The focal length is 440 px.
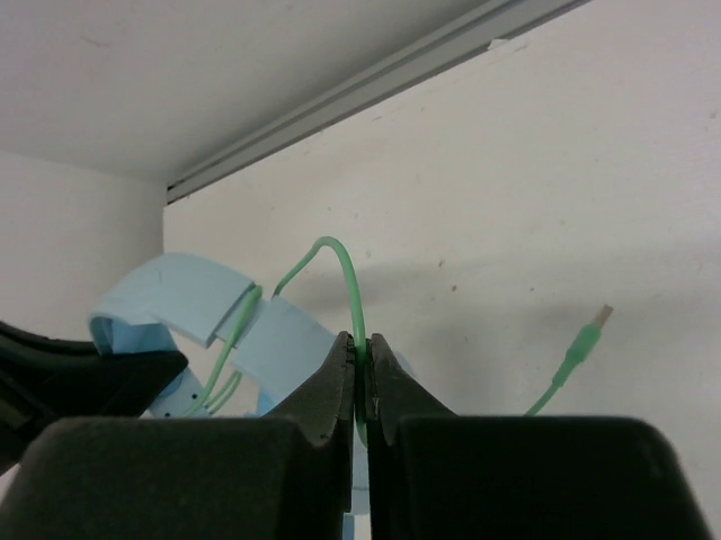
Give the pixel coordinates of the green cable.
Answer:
(352, 295)

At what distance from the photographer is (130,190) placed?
0.839 m

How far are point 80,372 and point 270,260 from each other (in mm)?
322

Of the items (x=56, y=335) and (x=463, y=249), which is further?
(x=56, y=335)

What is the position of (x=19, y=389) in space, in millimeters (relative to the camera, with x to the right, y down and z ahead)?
(-189, 62, 241)

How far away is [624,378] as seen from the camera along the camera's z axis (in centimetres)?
30.2

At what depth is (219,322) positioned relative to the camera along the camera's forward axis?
0.631 feet

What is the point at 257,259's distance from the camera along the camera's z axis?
59.0 cm

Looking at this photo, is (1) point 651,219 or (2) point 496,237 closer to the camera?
(1) point 651,219

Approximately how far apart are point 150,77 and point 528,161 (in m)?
0.452

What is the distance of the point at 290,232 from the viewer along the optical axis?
0.548 m

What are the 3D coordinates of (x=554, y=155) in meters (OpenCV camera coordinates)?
(0.150, -0.095, 0.342)

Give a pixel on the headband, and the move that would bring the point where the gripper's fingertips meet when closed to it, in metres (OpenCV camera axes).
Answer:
(186, 295), offset (-0.079, -0.015, 0.053)

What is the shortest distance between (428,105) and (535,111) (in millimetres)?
109

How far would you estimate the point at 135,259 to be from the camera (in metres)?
0.832

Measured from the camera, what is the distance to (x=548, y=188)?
344 millimetres

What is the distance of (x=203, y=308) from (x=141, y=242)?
74.2 cm

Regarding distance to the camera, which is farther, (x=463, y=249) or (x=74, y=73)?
(x=74, y=73)

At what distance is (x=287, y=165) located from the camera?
0.560 meters

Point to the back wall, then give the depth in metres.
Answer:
(283, 57), 0.499 metres
